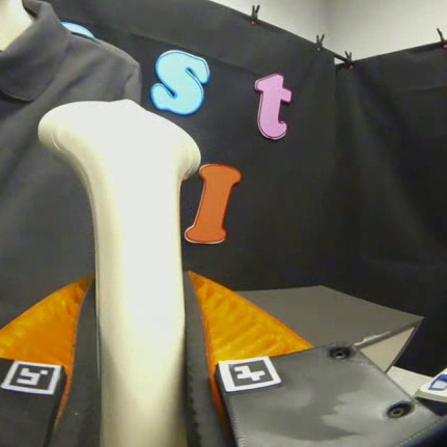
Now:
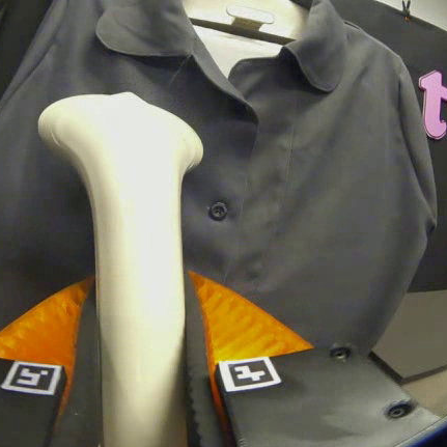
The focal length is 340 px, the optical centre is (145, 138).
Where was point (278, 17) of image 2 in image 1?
[0, 34]
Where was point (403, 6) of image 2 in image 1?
[253, 11]
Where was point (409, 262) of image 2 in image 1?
hidden
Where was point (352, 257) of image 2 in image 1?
[49, 248]
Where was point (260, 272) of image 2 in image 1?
out of view
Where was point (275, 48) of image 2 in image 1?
out of view
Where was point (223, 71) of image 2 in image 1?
out of view
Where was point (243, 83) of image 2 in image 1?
out of view
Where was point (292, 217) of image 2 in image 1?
out of view
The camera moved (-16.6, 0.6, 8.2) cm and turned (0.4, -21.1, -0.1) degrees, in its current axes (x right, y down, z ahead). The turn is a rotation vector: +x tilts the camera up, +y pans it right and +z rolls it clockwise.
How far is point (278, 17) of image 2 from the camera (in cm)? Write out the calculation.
In image 1: (0, 34)
Lens distortion: too large to triangulate
Depth ≈ 32.7 cm
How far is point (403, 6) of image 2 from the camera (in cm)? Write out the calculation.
In image 1: (253, 11)
Lens distortion: too large to triangulate
Depth ≈ 107.2 cm
